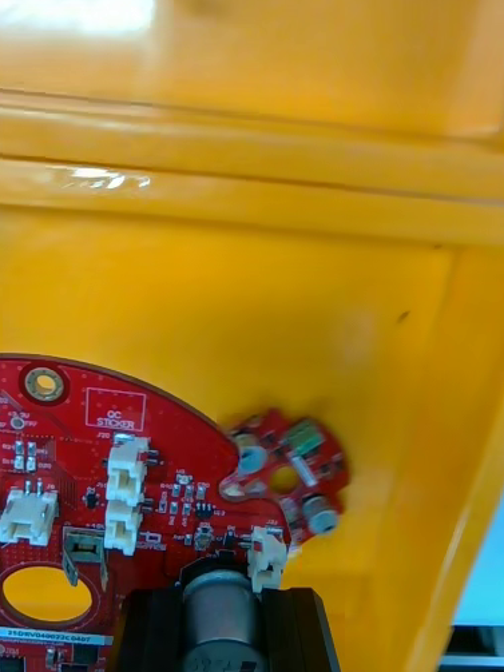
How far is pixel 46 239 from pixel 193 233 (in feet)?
0.226

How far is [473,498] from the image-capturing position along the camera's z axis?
0.238 meters

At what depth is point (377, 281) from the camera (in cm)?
26.3

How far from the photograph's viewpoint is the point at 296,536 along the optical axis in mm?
309

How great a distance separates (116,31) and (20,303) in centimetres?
12.9

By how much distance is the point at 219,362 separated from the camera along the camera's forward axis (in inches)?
10.76

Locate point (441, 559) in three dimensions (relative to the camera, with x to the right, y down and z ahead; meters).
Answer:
(0.093, 0.109, 0.256)

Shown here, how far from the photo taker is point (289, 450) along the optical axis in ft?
0.954

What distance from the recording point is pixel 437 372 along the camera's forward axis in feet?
0.899

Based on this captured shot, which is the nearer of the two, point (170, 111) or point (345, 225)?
point (345, 225)

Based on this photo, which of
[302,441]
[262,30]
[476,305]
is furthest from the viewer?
[302,441]

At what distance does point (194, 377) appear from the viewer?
27.5cm

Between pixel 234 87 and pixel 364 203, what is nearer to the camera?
pixel 364 203

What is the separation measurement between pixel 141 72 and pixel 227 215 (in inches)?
3.42

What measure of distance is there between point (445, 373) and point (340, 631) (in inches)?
7.88

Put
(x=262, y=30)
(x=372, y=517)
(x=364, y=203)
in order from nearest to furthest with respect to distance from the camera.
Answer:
(x=364, y=203), (x=262, y=30), (x=372, y=517)

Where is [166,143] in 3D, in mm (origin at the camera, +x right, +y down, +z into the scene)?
(-28, -63, 173)

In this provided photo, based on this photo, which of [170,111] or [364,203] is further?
[170,111]

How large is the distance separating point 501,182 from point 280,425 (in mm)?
159

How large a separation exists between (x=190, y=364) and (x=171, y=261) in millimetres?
55

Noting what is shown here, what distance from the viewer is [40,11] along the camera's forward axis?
0.689ft

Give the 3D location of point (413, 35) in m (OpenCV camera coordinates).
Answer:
(0.067, -0.125, 0.225)

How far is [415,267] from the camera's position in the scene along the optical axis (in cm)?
26.2
